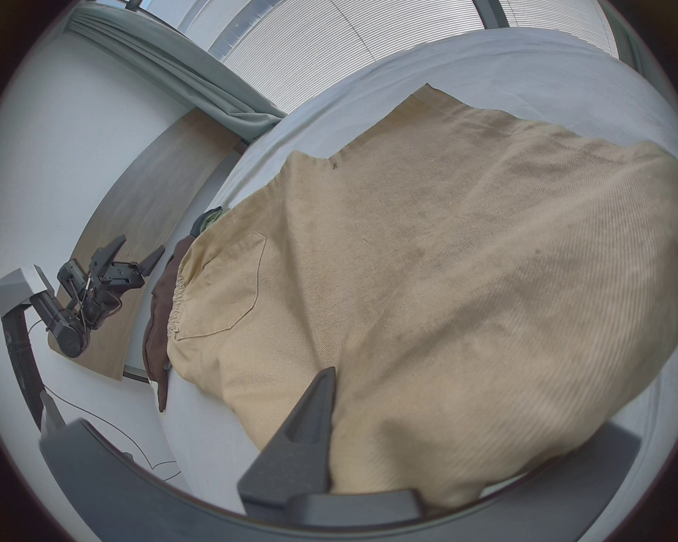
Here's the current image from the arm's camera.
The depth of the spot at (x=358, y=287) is 12.3 centimetres.
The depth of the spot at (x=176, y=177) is 71.0 centimetres.
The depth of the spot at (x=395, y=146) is 17.1 centimetres.
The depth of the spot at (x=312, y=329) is 11.7 centimetres.
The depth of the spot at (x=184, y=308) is 22.0 centimetres.
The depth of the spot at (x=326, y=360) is 10.6 centimetres.
